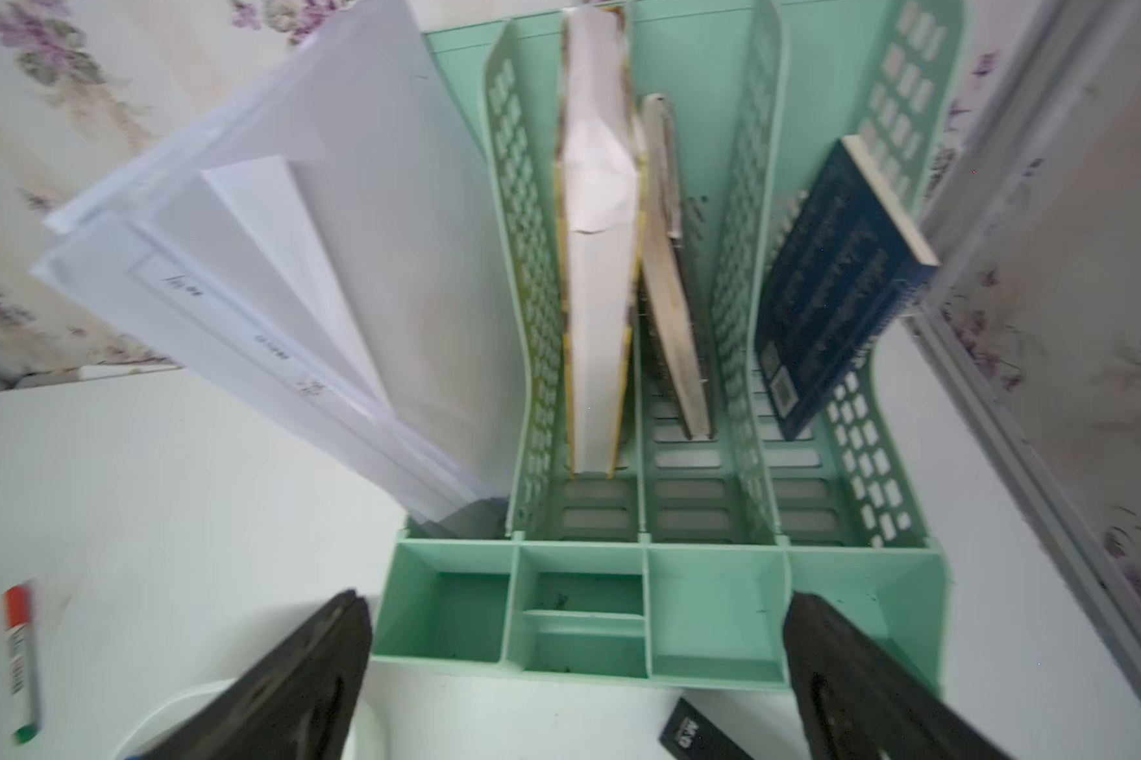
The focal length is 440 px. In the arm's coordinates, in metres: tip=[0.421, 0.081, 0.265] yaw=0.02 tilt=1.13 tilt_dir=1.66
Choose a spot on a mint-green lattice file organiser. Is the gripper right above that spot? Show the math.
Mint-green lattice file organiser: at (884, 588)
Spot straight below the gripper: (620, 699)
Error right in the image: about 0.176 m
Error up in the image: about 0.053 m
Image right, in the arm's axes = (cos(yaw), sin(yaw)) = (cos(0.02), sin(0.02)) = (1.000, 0.020)
Image up, in the arm's axes = (-sin(yaw), cos(yaw)) = (-0.020, 1.000)
Move = error right * image right + error up * image up = 0.176 * (1.000, 0.020) + 0.053 * (-0.020, 1.000) = (0.175, 0.057) m
Target = tip + move = (0.421, 0.081) + (0.175, 0.057) = (0.596, 0.138) m
Distance to move = sqrt(0.175^2 + 0.057^2) = 0.184 m
Lined up (within 0.02 m)? 0.184 >= 0.02, so no
